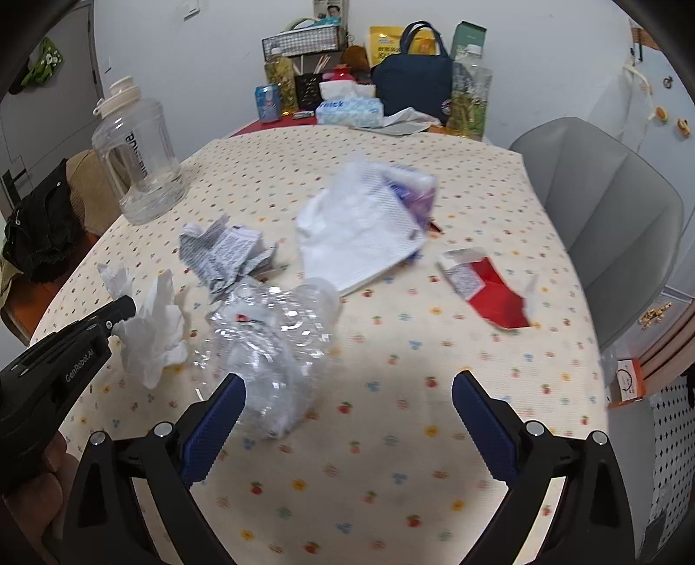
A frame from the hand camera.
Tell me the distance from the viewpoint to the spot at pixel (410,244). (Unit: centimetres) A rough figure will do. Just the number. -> 20
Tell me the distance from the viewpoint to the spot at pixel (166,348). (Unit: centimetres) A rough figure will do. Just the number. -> 16
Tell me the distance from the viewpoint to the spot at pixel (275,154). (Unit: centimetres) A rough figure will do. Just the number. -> 40
